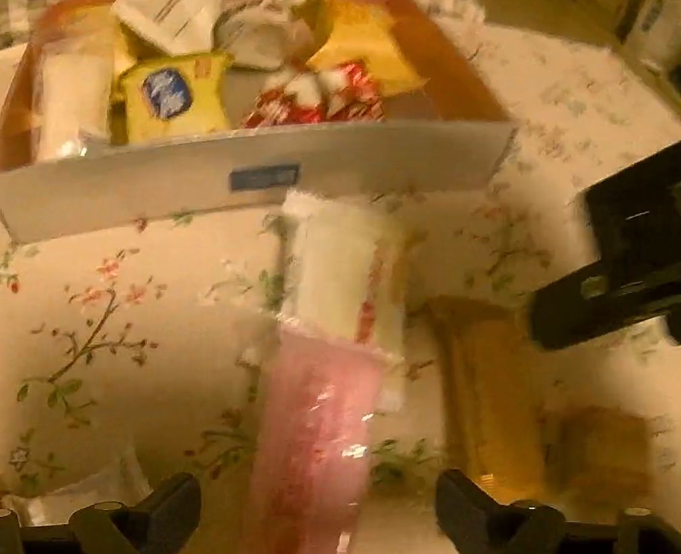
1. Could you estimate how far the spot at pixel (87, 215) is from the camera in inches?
8.4
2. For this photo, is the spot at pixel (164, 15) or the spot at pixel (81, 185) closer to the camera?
spot at pixel (81, 185)
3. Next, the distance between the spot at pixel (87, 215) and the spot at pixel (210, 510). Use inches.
5.6
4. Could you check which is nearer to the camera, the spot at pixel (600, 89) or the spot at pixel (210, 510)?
spot at pixel (210, 510)
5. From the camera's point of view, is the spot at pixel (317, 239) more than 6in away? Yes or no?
Yes.
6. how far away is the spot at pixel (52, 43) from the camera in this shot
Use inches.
9.0
